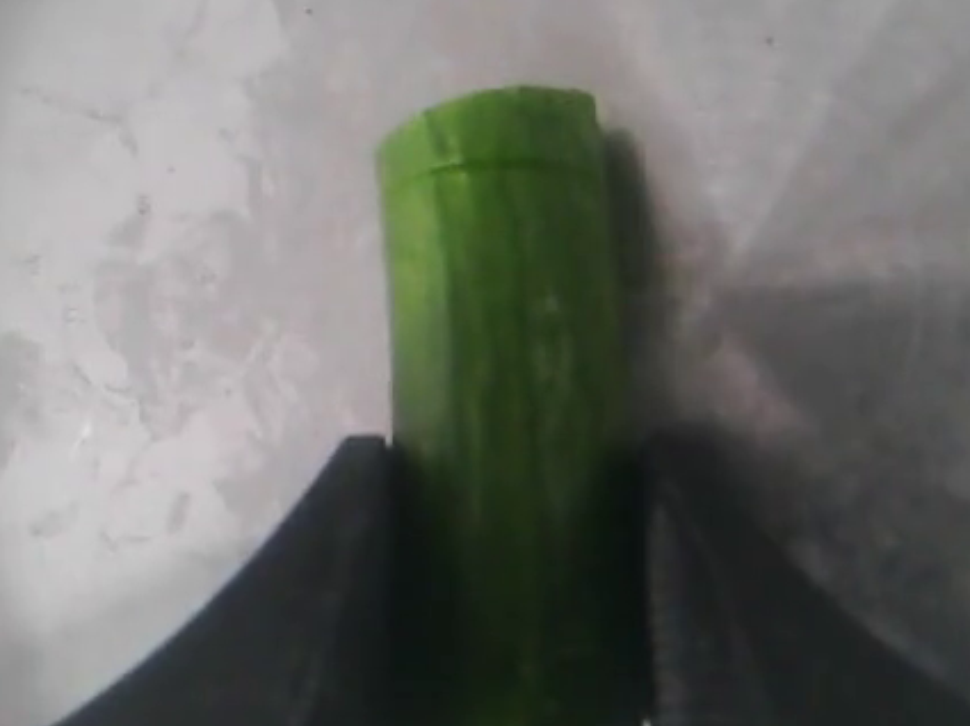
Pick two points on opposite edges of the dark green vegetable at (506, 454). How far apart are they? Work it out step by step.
Actual span ≈ 2.0 cm
Endpoints: (406, 456), (620, 452)
Apparent span = √((620 − 406)² + (456 − 452)²) = 214 px
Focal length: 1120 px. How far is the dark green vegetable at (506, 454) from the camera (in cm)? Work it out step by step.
Depth = focal length × actual span ÷ apparent span = 1120 × 2.0 ÷ 214 = 10.5 cm
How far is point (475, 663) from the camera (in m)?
0.100
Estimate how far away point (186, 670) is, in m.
0.075
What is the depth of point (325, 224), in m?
0.131
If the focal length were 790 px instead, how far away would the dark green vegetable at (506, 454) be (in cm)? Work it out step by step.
Depth = focal length × actual span ÷ apparent span = 790 × 2.0 ÷ 214 = 7.4 cm
